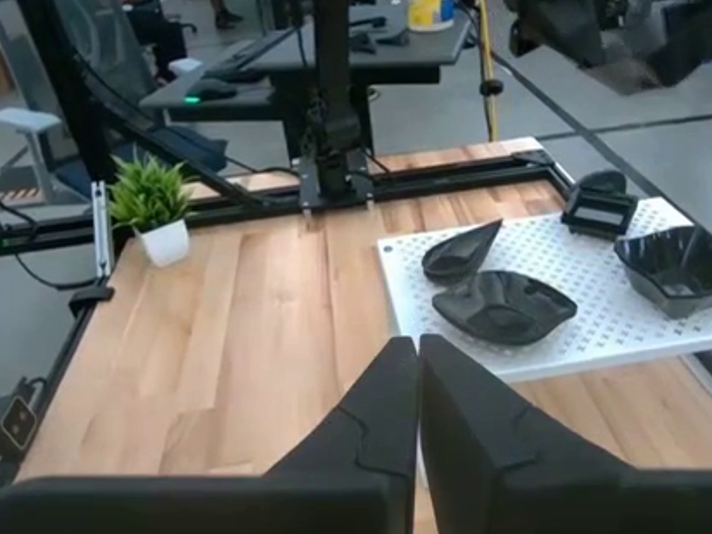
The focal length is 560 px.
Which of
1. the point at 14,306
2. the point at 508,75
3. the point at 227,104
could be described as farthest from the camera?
the point at 508,75

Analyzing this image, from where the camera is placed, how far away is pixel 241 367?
0.654 m

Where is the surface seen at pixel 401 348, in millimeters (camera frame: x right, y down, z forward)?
(8, 14, 95)

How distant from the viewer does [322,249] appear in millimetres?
845

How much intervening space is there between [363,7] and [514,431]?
1624 millimetres

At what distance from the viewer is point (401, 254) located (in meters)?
0.567

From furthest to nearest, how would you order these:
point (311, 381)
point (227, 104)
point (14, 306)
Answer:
1. point (14, 306)
2. point (227, 104)
3. point (311, 381)

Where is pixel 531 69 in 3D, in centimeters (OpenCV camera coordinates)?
(127.7, -143.1, 403.9)

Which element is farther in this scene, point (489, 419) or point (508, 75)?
point (508, 75)

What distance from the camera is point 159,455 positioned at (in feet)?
1.841

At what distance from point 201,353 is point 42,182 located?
65.37 inches

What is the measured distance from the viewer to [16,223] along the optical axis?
38.12 inches

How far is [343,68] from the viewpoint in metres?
0.806

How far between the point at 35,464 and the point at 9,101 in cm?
504.8

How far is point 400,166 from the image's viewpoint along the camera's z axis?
1.042 metres

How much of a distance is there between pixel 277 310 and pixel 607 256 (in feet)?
1.320

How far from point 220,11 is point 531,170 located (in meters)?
4.042

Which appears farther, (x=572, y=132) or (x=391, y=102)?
(x=391, y=102)

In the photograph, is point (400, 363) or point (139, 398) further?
point (139, 398)

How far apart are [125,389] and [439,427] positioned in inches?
24.89

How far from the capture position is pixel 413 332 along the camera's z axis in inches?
18.50

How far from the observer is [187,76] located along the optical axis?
1.415 m

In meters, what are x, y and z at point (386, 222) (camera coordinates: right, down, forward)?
(0.048, -0.071, 0.889)
